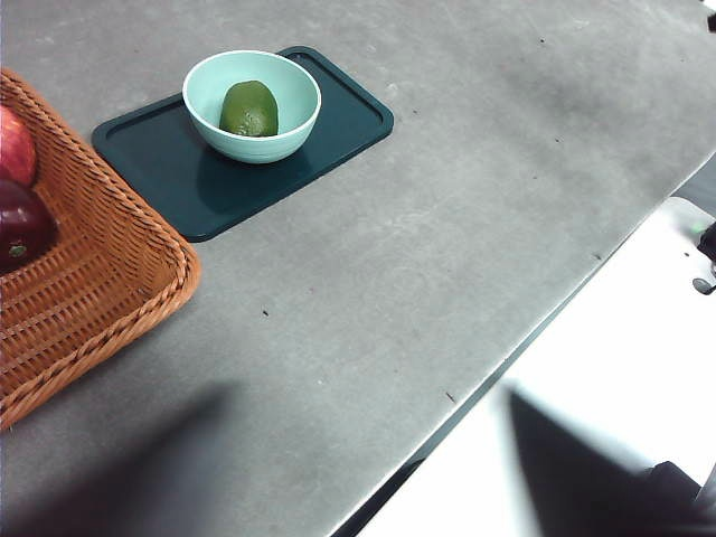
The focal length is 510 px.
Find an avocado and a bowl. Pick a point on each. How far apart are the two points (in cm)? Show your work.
Avocado: at (250, 111), depth: about 46.5 cm
Bowl: at (294, 88), depth: about 49.8 cm
Offset across the image: about 4.8 cm
Depth offset = 49.8 - 46.5 = 3.3 cm
Total distance = sqrt(offset across the image^2 + depth offset^2) = sqrt(4.8^2 + 3.3^2) = 5.8 cm
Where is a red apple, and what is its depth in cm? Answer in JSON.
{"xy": [18, 159], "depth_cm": 38.5}
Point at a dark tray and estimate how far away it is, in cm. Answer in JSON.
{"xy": [205, 192], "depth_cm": 46.0}
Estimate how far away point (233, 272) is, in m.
0.418
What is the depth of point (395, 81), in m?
0.600
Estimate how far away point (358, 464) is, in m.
0.349
